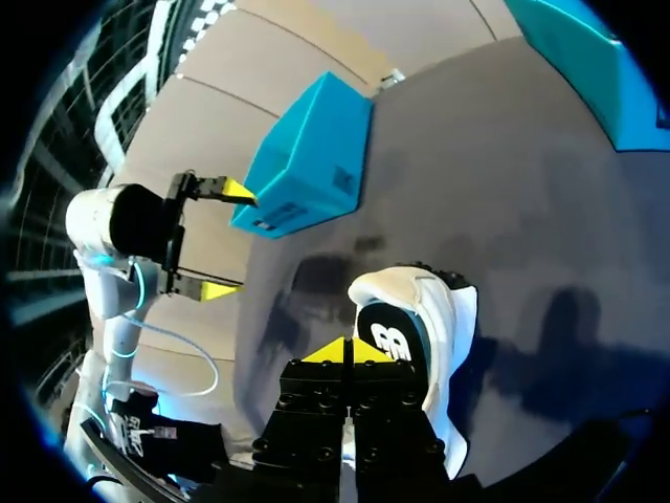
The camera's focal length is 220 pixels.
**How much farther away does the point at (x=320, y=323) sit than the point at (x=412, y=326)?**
Around 215 mm.

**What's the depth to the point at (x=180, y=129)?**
Around 1110 mm.

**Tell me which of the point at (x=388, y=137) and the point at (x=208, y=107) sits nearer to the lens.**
The point at (x=388, y=137).

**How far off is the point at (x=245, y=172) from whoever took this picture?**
Around 1556 mm.

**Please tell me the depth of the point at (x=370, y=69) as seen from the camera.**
Around 1600 mm.

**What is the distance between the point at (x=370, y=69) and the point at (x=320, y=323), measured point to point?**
Around 2350 mm.

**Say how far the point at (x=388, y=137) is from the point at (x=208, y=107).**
Around 1764 mm.

